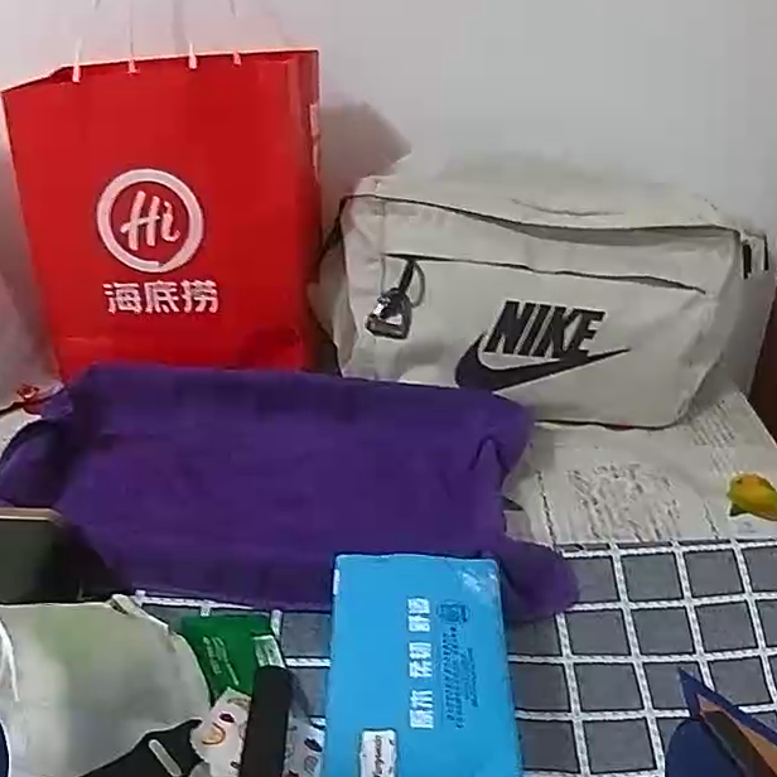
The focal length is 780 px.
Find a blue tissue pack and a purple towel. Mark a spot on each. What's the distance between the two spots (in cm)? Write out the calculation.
Blue tissue pack: at (423, 775), depth ~ 30.8 cm
Purple towel: at (212, 483), depth ~ 55.0 cm
Gap across the image ~ 17.6 cm
Depth gap = 55.0 - 30.8 = 24.2 cm
Straight-line distance = sqrt(gap across the image**2 + depth gap**2) = sqrt(17.6**2 + 24.2**2) = 29.9 cm
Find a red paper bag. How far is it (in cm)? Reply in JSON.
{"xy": [170, 199], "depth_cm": 54.7}
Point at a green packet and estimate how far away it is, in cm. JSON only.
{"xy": [227, 643], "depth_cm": 42.8}
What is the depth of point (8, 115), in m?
0.512
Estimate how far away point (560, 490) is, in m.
0.553
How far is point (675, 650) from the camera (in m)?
0.426
